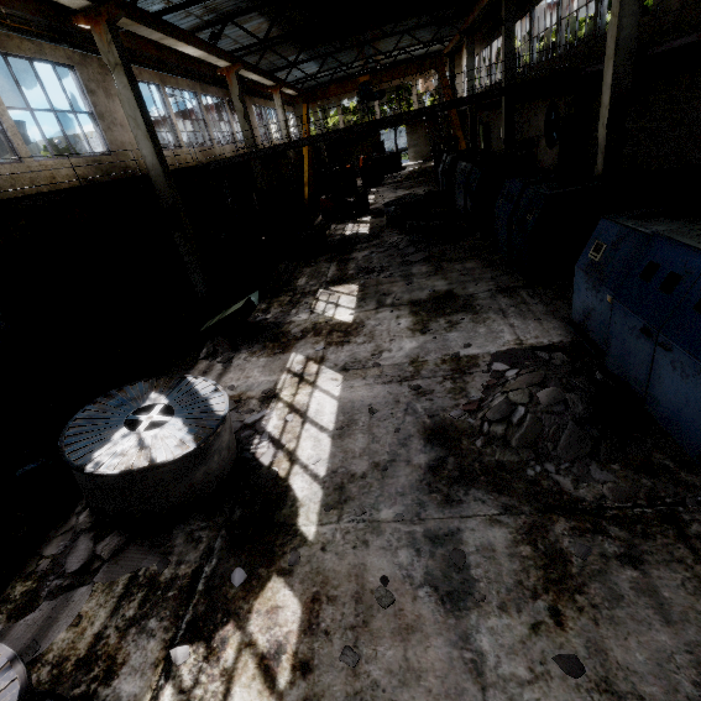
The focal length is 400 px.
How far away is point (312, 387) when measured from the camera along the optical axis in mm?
7011

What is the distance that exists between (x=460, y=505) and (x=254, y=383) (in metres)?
4.59

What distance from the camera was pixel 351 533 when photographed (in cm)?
419

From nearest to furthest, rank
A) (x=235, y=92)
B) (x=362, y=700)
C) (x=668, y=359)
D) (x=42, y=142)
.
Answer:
(x=362, y=700) < (x=668, y=359) < (x=235, y=92) < (x=42, y=142)

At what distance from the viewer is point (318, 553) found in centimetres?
405

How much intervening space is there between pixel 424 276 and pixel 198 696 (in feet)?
32.5

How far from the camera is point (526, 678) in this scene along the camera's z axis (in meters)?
2.86

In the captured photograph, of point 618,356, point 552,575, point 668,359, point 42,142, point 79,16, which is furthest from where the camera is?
point 42,142

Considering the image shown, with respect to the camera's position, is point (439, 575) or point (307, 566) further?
point (307, 566)

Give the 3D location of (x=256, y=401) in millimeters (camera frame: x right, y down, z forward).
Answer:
(-1698, 915, 6961)

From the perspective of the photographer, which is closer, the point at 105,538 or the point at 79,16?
the point at 105,538

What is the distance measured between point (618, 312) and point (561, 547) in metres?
3.33

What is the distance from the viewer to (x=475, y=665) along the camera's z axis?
2.97 metres

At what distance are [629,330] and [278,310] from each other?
8024 mm

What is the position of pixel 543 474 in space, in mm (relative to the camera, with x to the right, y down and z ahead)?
(2127, 1382, 4450)

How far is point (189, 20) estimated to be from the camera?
57.4 ft

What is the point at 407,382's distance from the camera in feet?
21.6

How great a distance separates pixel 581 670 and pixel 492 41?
3840cm

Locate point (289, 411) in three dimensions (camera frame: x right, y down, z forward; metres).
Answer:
(-1.02, 1.01, 6.48)

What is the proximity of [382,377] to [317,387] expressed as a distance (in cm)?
117

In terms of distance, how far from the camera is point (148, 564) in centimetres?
428

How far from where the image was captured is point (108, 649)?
11.5ft

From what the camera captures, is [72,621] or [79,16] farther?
[79,16]
